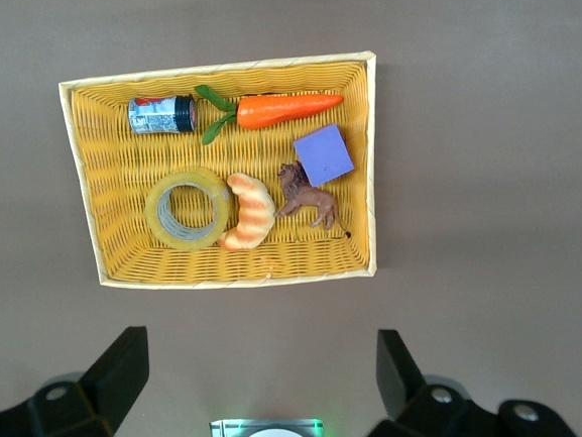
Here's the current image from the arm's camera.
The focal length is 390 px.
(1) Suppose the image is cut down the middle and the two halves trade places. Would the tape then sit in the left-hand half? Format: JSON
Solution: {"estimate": "no"}
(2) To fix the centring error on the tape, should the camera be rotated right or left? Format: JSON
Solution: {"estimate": "left"}
